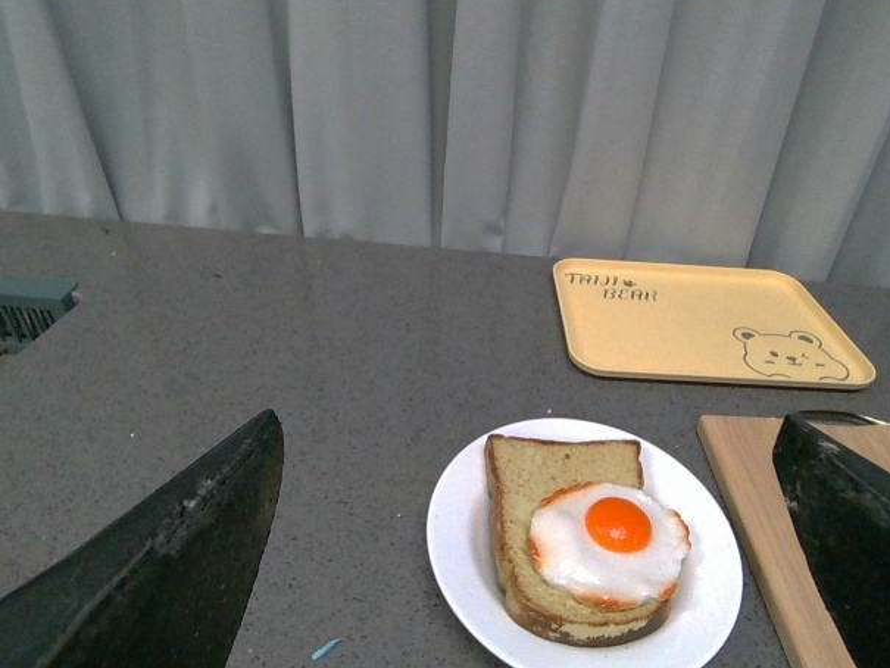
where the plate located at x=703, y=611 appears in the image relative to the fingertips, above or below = below
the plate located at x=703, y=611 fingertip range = 30.2 cm
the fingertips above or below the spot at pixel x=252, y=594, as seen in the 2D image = above
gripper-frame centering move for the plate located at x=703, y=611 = right by 12.6 cm / down by 24.1 cm
